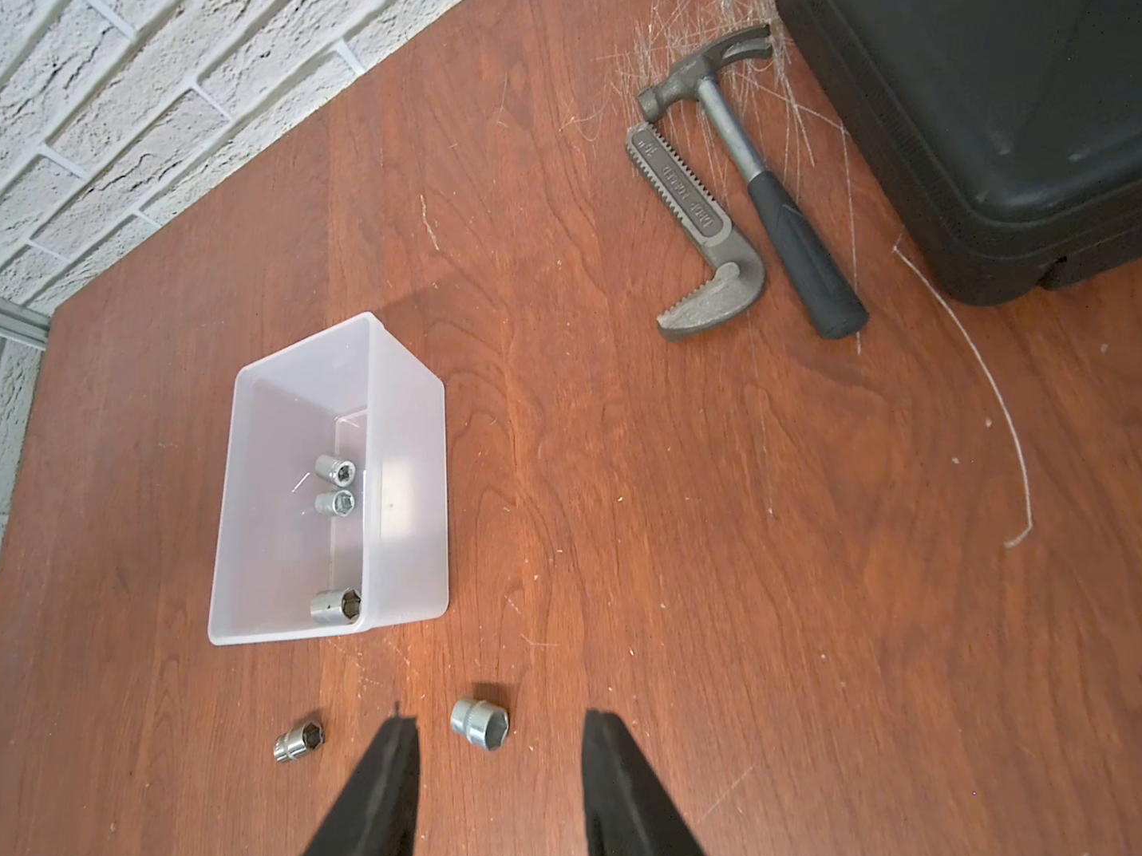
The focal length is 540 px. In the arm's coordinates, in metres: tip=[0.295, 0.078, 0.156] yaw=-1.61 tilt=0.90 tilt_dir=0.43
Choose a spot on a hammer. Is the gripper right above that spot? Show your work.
Hammer: at (751, 173)
Where the gripper would land: (690, 684)
Error right in the image ≈ 0.050 m
Error up in the image ≈ 0.206 m
Image right, in the arm's axes = (cos(yaw), sin(yaw)) = (cos(-1.61), sin(-1.61)) = (-0.039, -0.999)
Image up, in the arm's axes = (-sin(yaw), cos(yaw)) = (0.999, -0.039)
Move = error right · image right + error up · image up = 0.050 · (-0.039, -0.999) + 0.206 · (0.999, -0.039) = (0.204, -0.058) m
Goal = tip + move = (0.295, 0.078) + (0.204, -0.058) = (0.499, 0.020) m
Length of the move = √(0.204² + (-0.058)²) = 0.212 m
Lined up (within 0.02 m)? 0.212 ≥ 0.02, so no
